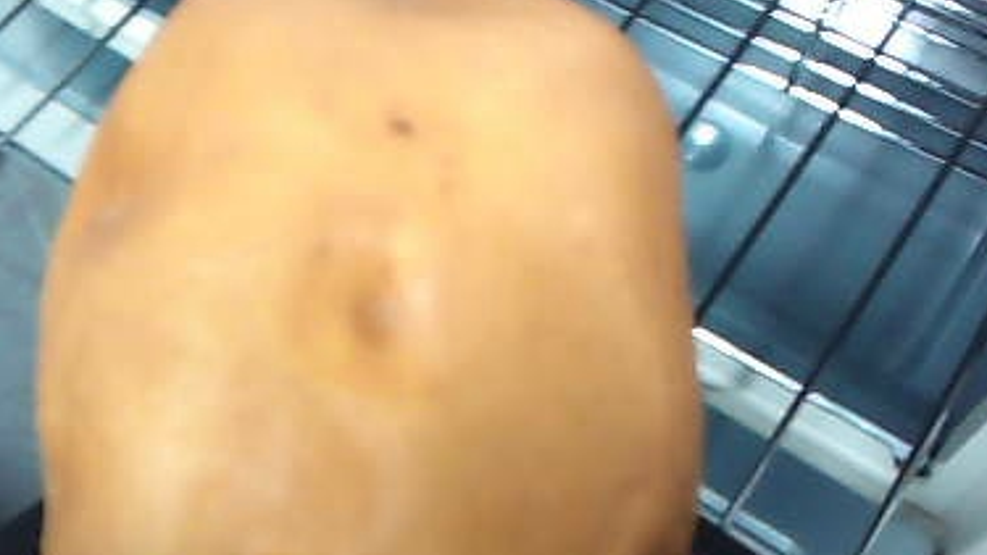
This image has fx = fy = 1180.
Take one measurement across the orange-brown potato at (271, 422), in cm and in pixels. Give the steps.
True size ≈ 5.3 cm
Edge pixels: (37, 420), (700, 428)
Apparent size = √((700 - 37)² + (428 - 420)²) = 663 px
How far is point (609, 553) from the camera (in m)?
0.090
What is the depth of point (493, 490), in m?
0.084
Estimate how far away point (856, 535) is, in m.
0.234
